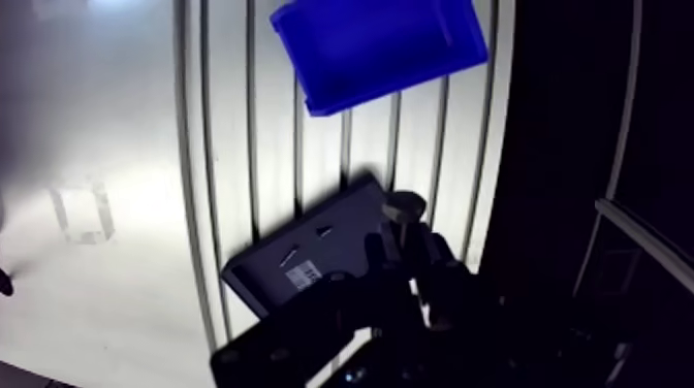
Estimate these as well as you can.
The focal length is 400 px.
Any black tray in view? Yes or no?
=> Yes.
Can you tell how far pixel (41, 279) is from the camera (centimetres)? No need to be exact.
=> 49
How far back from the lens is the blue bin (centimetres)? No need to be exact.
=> 37
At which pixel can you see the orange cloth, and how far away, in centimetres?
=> Orange cloth not found.
